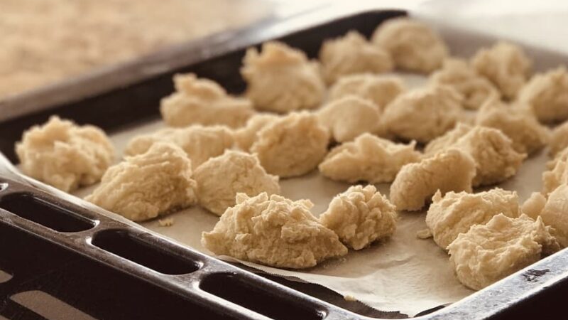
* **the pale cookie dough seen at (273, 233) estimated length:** 0.06 meters
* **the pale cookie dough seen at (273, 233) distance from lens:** 0.72 meters
